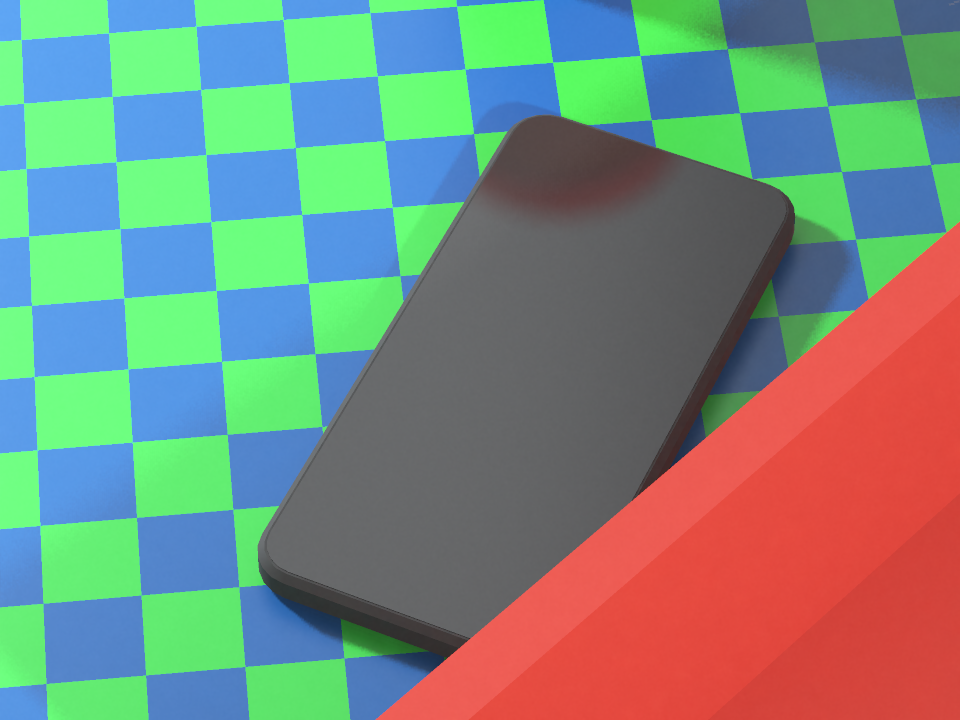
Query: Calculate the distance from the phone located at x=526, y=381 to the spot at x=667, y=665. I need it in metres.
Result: 0.101
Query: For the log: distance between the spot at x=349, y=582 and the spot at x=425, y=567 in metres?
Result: 0.016
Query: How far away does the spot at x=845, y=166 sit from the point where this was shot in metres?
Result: 0.920
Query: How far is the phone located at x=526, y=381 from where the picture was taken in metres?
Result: 0.870
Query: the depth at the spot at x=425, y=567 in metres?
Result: 0.839
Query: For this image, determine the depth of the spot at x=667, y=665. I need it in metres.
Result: 0.790
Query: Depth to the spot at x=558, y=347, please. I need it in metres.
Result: 0.876
